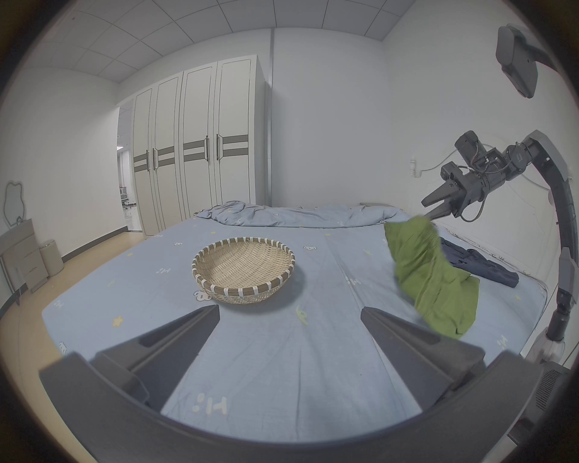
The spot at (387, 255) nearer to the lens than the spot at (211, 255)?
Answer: no
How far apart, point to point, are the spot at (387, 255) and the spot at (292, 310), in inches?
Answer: 18.1 inches or so.
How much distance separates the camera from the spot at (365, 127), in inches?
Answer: 62.1 inches.
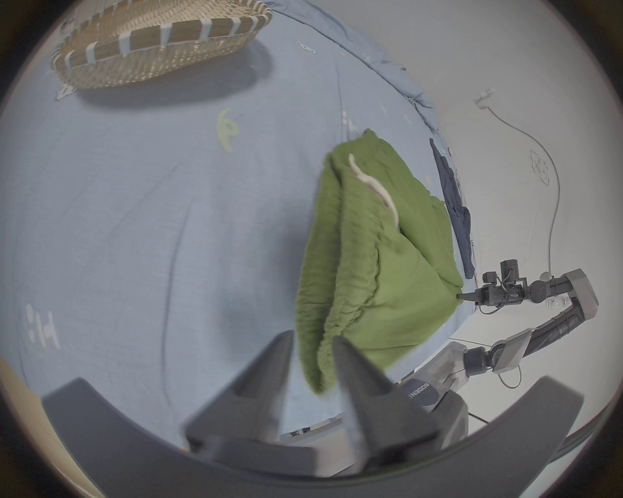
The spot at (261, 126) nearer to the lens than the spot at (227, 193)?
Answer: no
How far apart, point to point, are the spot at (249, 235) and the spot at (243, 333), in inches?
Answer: 2.9 inches or so.
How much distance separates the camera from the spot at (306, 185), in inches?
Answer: 6.3 inches.
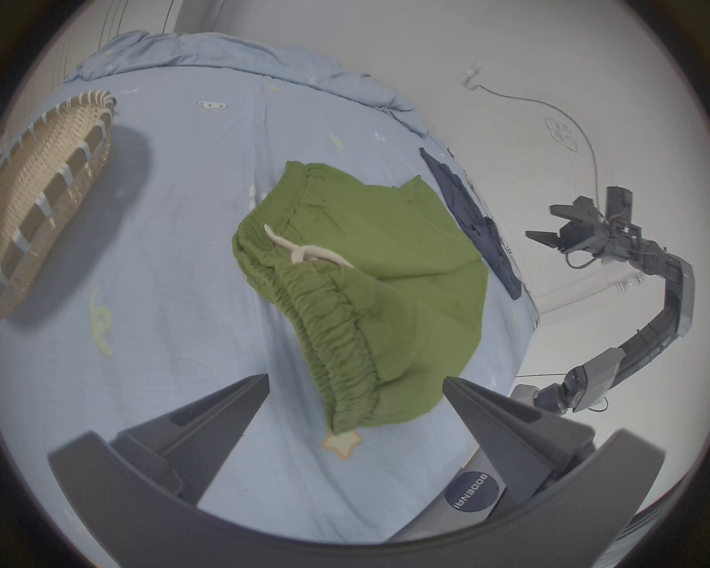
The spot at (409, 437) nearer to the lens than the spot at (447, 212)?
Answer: yes
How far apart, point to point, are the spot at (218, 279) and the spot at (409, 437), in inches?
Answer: 9.5 inches or so.
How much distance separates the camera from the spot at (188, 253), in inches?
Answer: 5.0 inches.
